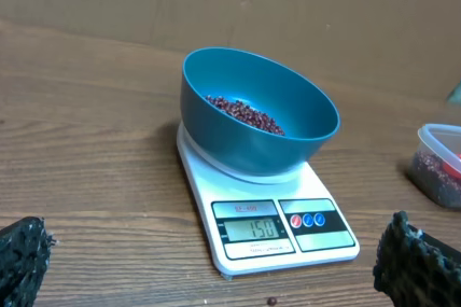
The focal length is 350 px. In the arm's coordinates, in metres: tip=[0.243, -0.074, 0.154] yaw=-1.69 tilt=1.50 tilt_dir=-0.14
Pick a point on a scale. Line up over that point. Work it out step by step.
Scale: at (277, 227)
Going straight down, the gripper lands: below the picture
Gap right in the picture ≈ 0.105 m
Gap up in the picture ≈ 0.157 m
Picture right, in the arm's axes = (cos(yaw), sin(yaw)) = (cos(-1.69), sin(-1.69)) = (-0.119, -0.993)
Picture up, in the arm's axes = (-sin(yaw), cos(yaw)) = (0.993, -0.119)
Move = gap right * picture right + gap up * picture up = 0.105 * (-0.119, -0.993) + 0.157 * (0.993, -0.119) = (0.143, -0.123) m
New position = tip + move = (0.243, -0.074) + (0.143, -0.123) = (0.386, -0.197) m
Distance to move = sqrt(0.143^2 + (-0.123)^2) = 0.189 m
Lined up to begin with (within 0.02 m)? 0.189 >= 0.02, so no
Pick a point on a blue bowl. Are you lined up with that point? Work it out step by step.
Blue bowl: at (229, 73)
Going straight down, the gripper lands: below the picture
Gap right in the picture ≈ 0.042 m
Gap up in the picture ≈ 0.331 m
Picture right, in the arm's axes = (cos(yaw), sin(yaw)) = (cos(-1.69), sin(-1.69)) = (-0.119, -0.993)
Picture up, in the arm's axes = (-sin(yaw), cos(yaw)) = (0.993, -0.119)
Move = gap right * picture right + gap up * picture up = 0.042 * (-0.119, -0.993) + 0.331 * (0.993, -0.119) = (0.324, -0.081) m
New position = tip + move = (0.243, -0.074) + (0.324, -0.081) = (0.567, -0.155) m
Distance to move = sqrt(0.324^2 + (-0.081)^2) = 0.334 m
Lined up (within 0.02 m)? 0.334 >= 0.02, so no
